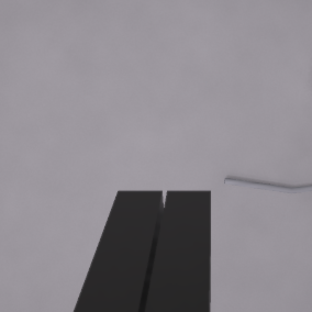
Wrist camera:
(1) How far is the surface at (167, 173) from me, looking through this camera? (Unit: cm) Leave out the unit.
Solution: 18.4
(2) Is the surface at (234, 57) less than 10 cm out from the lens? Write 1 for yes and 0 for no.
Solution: 0
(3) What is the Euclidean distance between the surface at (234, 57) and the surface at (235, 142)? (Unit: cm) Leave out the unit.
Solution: 4.2
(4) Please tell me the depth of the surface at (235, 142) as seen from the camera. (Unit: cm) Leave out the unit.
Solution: 17.9
